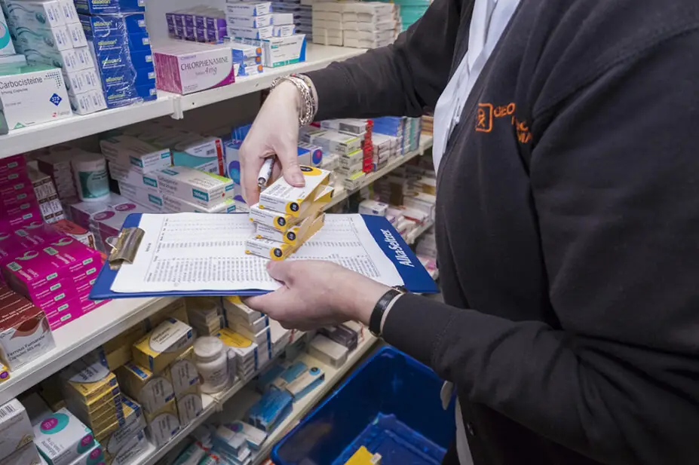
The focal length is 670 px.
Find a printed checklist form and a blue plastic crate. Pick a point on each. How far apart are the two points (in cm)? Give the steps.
Printed checklist form: pixel (244, 273), depth ≈ 64.2 cm
Blue plastic crate: pixel (371, 411), depth ≈ 123.9 cm
Offset in the image plane ≈ 32.3 cm
Depth offset = 123.9 - 64.2 = 59.7 cm
Total distance = √(offset in the image plane² + depth offset²) = √(32.3² + 59.7²) = 67.9 cm
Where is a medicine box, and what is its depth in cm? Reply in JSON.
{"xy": [192, 66], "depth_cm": 79.7}
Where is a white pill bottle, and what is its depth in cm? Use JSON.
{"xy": [212, 364], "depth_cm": 93.5}
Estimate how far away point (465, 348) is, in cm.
49.4
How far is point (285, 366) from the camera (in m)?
1.228
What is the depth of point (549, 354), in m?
0.475
